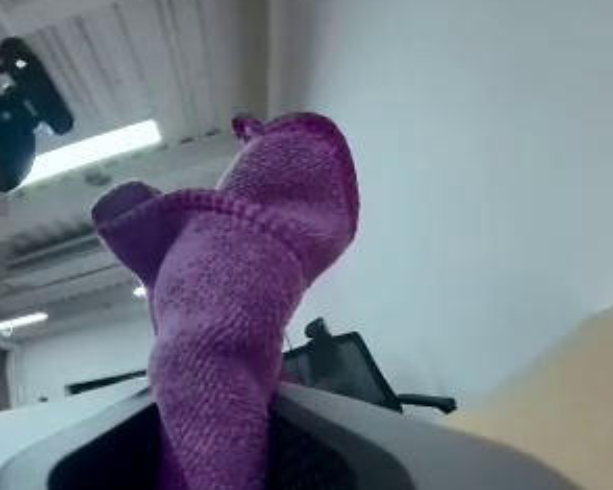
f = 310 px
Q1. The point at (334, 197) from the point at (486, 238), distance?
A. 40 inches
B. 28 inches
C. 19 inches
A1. A

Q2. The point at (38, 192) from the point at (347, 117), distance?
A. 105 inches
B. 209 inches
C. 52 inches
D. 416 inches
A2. A

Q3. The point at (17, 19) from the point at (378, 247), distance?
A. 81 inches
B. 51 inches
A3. A

